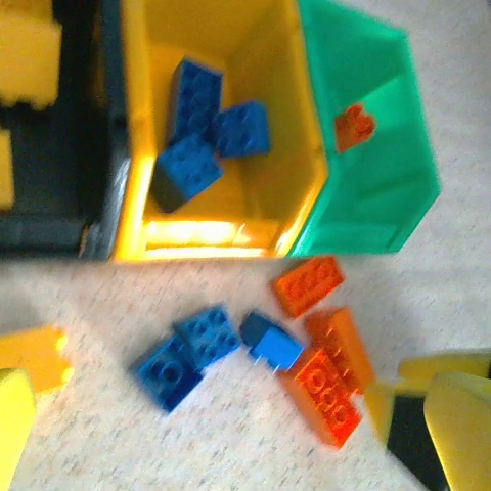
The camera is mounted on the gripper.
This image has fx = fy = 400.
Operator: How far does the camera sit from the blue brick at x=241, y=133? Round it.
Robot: 0.25 m
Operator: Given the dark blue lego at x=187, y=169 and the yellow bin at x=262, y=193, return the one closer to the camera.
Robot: the dark blue lego
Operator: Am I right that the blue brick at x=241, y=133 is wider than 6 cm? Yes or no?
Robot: no
